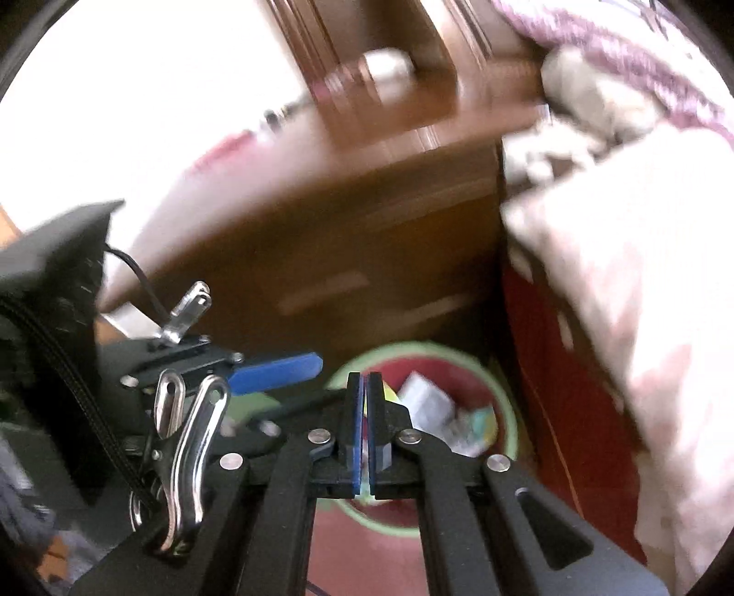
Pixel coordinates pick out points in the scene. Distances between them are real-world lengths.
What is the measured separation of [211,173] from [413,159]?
0.765 ft

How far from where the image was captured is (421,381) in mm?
380

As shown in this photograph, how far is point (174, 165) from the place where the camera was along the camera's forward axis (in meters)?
0.424

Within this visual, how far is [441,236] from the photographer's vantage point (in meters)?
0.247

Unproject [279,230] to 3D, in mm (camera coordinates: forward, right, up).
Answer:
(202, -67, 58)

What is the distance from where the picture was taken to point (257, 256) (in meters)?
0.218

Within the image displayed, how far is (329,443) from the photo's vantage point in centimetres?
7.5

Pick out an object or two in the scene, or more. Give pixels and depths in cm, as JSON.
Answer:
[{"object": "teal wrapper", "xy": [477, 427], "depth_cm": 30.3}, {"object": "bin", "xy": [413, 351], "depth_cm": 36.2}]

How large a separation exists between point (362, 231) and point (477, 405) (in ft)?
0.879

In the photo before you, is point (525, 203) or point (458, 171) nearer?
point (525, 203)

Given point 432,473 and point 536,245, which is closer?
point 432,473

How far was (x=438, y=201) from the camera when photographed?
0.216m

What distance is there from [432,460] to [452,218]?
8.33 inches

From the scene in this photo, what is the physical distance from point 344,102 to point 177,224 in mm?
219

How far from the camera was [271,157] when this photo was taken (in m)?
0.201

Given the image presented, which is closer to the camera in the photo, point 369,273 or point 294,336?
point 369,273

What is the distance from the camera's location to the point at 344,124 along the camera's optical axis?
0.195 m

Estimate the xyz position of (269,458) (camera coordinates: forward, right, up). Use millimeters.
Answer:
(71, -28, -44)
